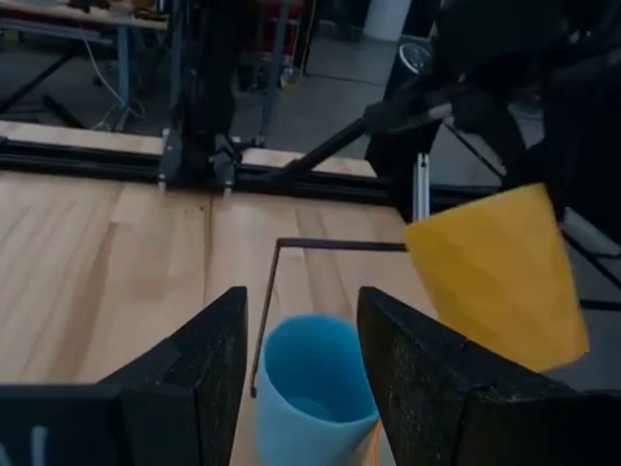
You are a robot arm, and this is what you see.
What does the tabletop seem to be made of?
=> The tabletop seems to be made of wood.
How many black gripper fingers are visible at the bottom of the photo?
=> Two fingers
How far left or right should I steer the arm to line up with the spot seen at [498, 271]?
=> right by 0.117 metres
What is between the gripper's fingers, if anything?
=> A light blue cup or mug is between the gripper's fingers.
From the wrist camera view, how far is the light blue mug seen at [307, 396] from the fingertips?
=> approx. 0.274 metres
